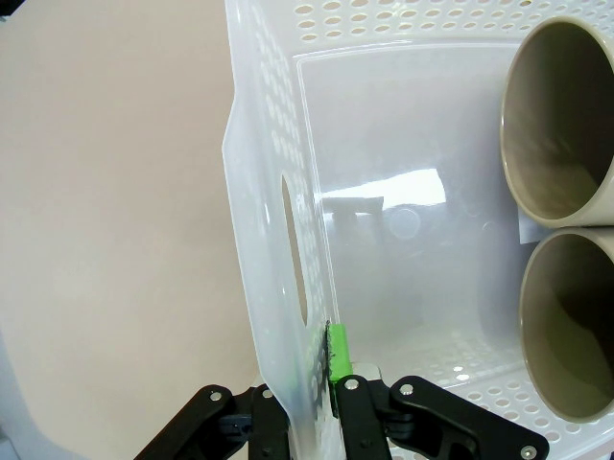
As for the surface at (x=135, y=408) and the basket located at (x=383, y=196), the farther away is the surface at (x=135, y=408).
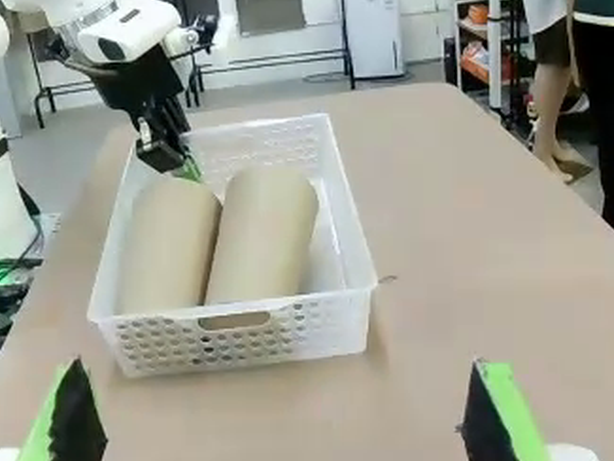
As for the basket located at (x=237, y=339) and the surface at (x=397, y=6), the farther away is the surface at (x=397, y=6).
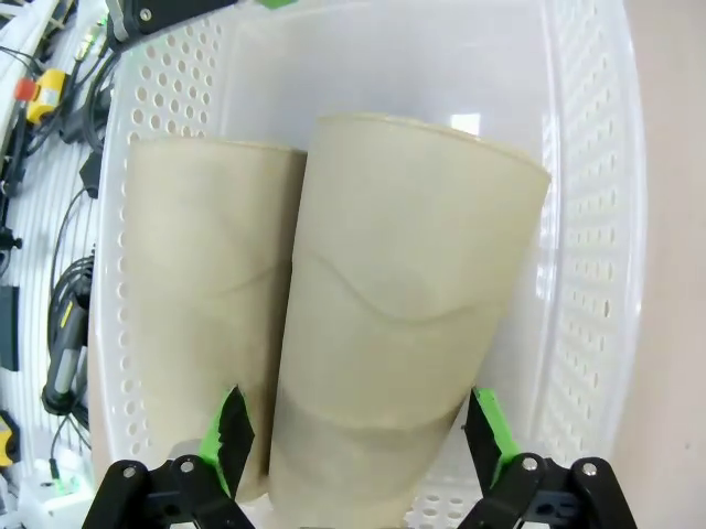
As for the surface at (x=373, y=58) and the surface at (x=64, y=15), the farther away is the surface at (x=64, y=15).
